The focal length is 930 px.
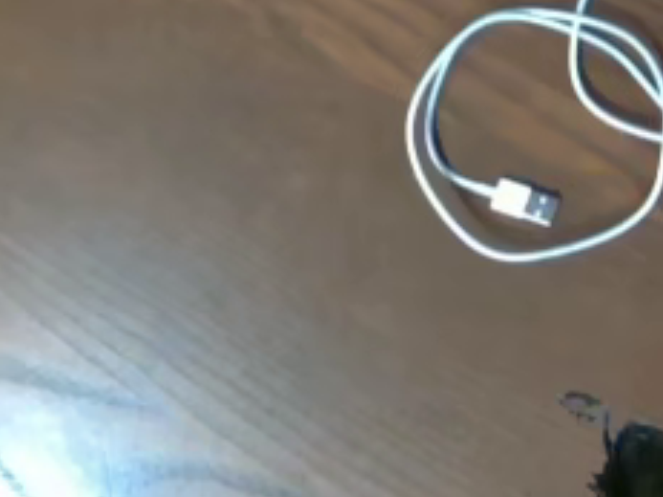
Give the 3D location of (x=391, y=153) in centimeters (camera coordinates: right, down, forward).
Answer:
(2.5, -4.3, 44.0)

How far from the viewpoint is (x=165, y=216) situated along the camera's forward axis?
440 mm

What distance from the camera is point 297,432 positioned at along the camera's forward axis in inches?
17.22

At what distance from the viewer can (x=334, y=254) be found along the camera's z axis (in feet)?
1.440

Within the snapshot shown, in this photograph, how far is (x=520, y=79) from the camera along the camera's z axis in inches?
17.32

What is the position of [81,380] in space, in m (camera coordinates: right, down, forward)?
(-0.119, 0.064, 0.438)

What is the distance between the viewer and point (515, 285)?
17.26 inches

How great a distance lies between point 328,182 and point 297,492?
141 mm

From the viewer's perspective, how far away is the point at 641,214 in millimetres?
437

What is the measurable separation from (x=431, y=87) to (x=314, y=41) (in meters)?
0.057

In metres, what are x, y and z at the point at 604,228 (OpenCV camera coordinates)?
(0.113, -0.010, 0.438)

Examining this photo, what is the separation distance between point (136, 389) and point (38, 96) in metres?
0.151

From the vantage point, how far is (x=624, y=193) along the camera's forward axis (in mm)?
439

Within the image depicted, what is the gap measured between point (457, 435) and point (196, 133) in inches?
7.01

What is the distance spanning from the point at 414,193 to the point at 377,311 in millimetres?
56

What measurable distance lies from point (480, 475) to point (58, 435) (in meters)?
0.191

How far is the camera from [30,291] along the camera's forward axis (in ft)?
1.441

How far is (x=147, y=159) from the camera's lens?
44.0 centimetres
